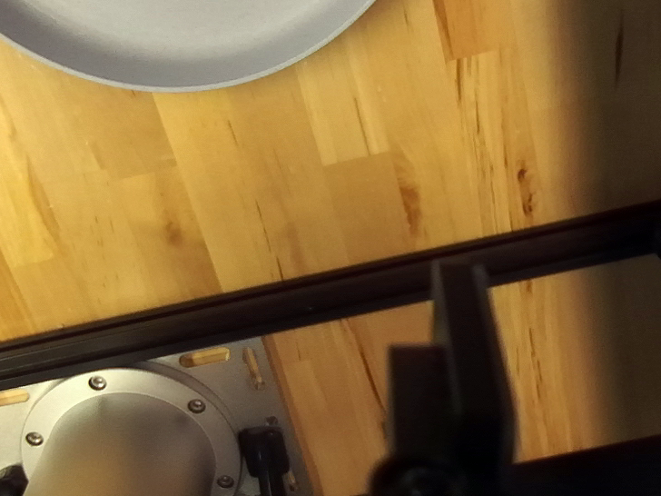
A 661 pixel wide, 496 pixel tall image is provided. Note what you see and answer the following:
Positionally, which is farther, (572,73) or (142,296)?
(142,296)

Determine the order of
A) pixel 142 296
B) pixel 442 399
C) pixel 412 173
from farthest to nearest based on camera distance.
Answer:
pixel 142 296 → pixel 412 173 → pixel 442 399

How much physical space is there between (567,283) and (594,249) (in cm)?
2.6

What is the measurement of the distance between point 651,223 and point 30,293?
33.1 centimetres

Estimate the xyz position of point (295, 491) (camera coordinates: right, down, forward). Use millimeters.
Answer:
(-21, 148, 580)

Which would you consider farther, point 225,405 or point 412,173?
point 225,405

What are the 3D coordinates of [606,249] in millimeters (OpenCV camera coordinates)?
(145, 1, 502)

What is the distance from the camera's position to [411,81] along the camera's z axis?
47.2 centimetres

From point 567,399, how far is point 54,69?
1.079 ft

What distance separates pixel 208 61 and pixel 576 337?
0.814 feet

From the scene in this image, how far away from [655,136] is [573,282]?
0.287 feet

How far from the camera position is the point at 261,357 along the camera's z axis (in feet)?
1.77

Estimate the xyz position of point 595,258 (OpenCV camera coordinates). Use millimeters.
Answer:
(139, 6, 503)

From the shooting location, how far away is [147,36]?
0.46m

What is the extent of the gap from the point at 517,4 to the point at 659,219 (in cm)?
13.1

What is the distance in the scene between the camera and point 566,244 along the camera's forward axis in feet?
1.65

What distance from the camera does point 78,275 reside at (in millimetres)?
520

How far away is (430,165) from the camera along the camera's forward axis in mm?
491

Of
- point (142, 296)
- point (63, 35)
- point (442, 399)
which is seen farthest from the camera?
point (142, 296)

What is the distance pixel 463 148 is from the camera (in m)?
0.49

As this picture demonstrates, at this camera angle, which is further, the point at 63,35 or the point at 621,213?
the point at 621,213

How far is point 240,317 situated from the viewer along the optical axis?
0.52 meters

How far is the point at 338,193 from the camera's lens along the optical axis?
49.8 cm
